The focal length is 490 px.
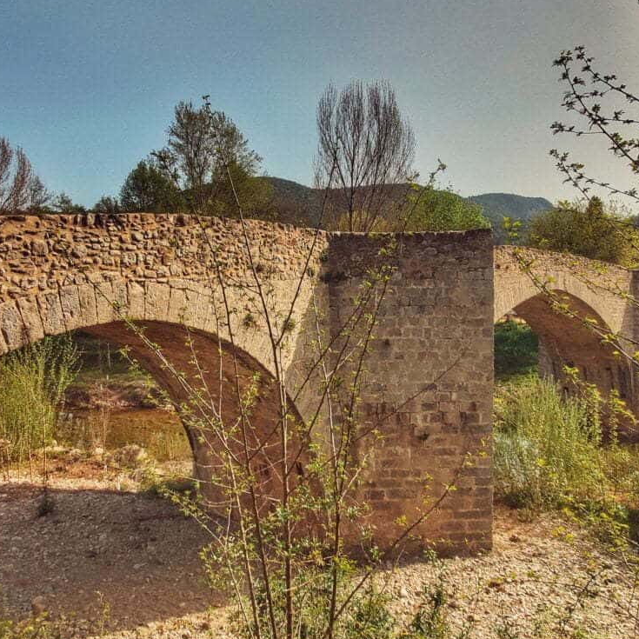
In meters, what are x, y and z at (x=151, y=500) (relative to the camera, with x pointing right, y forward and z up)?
(-2.63, 7.95, -2.84)

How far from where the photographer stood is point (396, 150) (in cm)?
1396

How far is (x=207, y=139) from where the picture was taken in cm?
1528

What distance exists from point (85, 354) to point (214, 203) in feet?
53.0

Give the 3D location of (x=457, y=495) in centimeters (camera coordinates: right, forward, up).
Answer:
(170, 599, -214)

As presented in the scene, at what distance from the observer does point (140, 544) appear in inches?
260

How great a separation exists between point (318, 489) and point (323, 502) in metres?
3.49

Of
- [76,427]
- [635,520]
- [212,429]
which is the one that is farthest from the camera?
[76,427]

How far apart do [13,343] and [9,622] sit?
1608 mm

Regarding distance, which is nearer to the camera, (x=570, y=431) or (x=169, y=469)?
(x=570, y=431)

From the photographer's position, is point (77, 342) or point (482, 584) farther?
point (77, 342)

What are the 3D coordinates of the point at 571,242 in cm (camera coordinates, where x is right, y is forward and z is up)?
(855, 1616, 264)

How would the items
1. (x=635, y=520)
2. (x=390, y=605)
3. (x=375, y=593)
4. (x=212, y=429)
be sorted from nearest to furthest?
(x=212, y=429) < (x=375, y=593) < (x=390, y=605) < (x=635, y=520)

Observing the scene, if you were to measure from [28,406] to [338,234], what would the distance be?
632 cm

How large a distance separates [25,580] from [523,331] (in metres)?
22.5

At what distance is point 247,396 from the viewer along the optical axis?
2789mm

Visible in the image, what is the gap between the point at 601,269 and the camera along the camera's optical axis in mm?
3343

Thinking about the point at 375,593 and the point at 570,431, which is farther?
the point at 570,431

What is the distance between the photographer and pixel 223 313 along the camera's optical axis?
180 inches

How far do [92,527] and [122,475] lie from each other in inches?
82.8

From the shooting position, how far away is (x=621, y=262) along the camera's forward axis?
652 inches

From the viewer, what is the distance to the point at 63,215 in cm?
359

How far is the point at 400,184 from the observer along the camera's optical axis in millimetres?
14239
